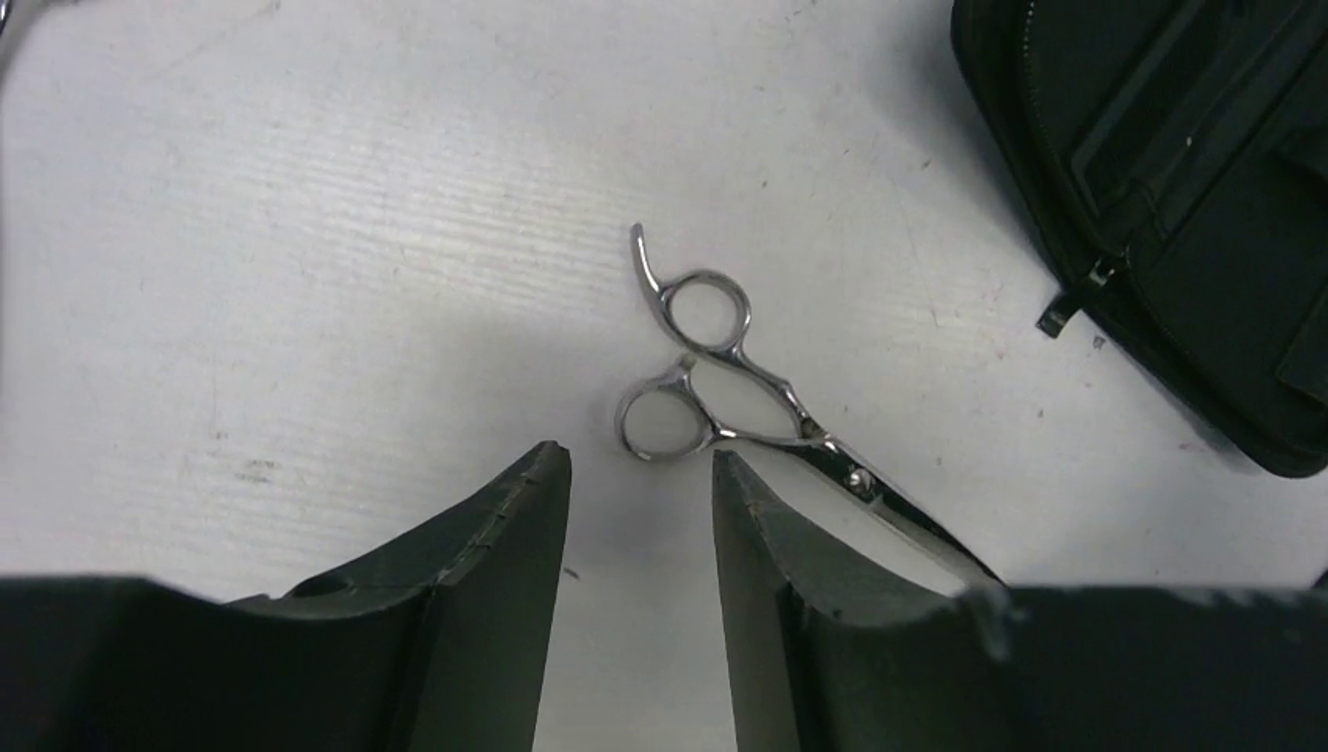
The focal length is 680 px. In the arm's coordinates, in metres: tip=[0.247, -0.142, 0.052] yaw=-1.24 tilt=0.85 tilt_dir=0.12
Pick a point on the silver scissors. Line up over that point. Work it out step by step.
Silver scissors: pixel (813, 445)
Spot straight below the gripper: (607, 434)
Offset right in the picture ≈ 0.061 m
Offset up in the picture ≈ -0.004 m
Picture right, in the arm's axes = (cos(yaw), sin(yaw)) = (cos(-1.24), sin(-1.24)) = (0.325, -0.946)
Picture up, in the arm's axes = (-sin(yaw), cos(yaw)) = (0.946, 0.325)
Move = offset right * picture right + offset up * picture up = 0.061 * (0.325, -0.946) + (-0.004) * (0.946, 0.325) = (0.016, -0.059) m
Goal = tip + move = (0.247, -0.142) + (0.016, -0.059) = (0.263, -0.201) m
Length of the move = sqrt(0.016^2 + (-0.059)^2) = 0.061 m
Lined up to begin with (within 0.02 m)? 0.061 >= 0.02, so no
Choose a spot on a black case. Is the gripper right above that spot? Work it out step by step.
Black case: pixel (1150, 97)
Spot straight below the gripper: (607, 434)
Offset right in the picture ≈ 0.160 m
Offset up in the picture ≈ 0.100 m
Picture right, in the arm's axes = (cos(yaw), sin(yaw)) = (cos(-1.24), sin(-1.24)) = (0.325, -0.946)
Picture up, in the arm's axes = (-sin(yaw), cos(yaw)) = (0.946, 0.325)
Move = offset right * picture right + offset up * picture up = 0.160 * (0.325, -0.946) + 0.100 * (0.946, 0.325) = (0.147, -0.119) m
Goal = tip + move = (0.247, -0.142) + (0.147, -0.119) = (0.394, -0.261) m
Length of the move = sqrt(0.147^2 + (-0.119)^2) = 0.189 m
Lined up (within 0.02 m)? 0.189 >= 0.02, so no
